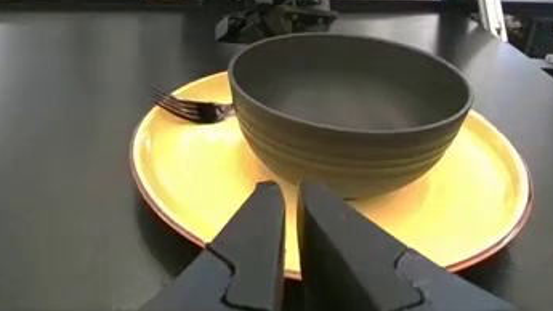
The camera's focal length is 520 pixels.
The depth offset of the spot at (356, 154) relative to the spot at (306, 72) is -126 millimeters.
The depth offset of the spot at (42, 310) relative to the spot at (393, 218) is -63 millimeters.
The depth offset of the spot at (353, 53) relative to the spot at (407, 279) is 335 millimeters.
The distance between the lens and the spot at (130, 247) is 305 millimeters.
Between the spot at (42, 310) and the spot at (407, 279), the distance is 248 millimeters.
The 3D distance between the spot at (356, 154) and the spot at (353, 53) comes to 151 millimeters.
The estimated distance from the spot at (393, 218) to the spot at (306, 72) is 136 millimeters.
